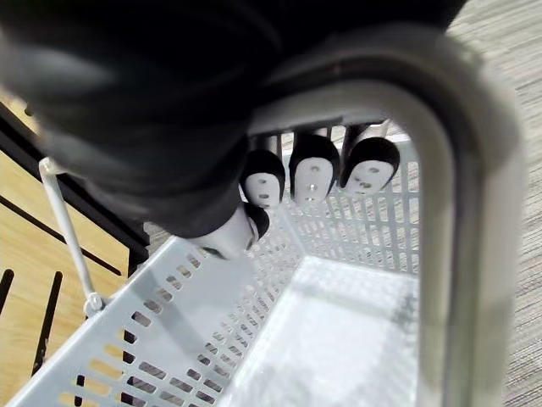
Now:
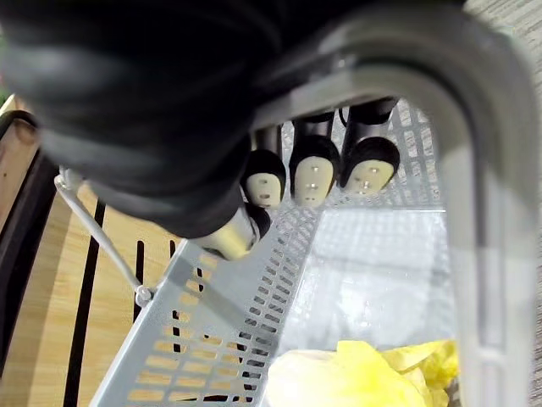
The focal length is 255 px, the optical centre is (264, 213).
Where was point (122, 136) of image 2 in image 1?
on the gripper
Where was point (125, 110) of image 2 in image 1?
on the gripper
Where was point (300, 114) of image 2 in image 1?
on the gripper
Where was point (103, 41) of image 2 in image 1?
on the gripper
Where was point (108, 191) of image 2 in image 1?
on the gripper
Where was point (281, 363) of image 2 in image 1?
out of view
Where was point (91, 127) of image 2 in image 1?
on the gripper
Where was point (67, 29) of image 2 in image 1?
on the gripper
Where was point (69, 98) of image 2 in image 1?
on the gripper
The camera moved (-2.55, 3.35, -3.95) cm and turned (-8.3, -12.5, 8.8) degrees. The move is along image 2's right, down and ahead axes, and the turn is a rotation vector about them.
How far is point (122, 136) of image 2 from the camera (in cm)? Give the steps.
Match in image 1: it moves with the camera, so can't triangulate
Depth by eye ≈ 5.1 cm
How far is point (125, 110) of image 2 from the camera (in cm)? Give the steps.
Match in image 1: it moves with the camera, so can't triangulate
Depth by eye ≈ 4.8 cm
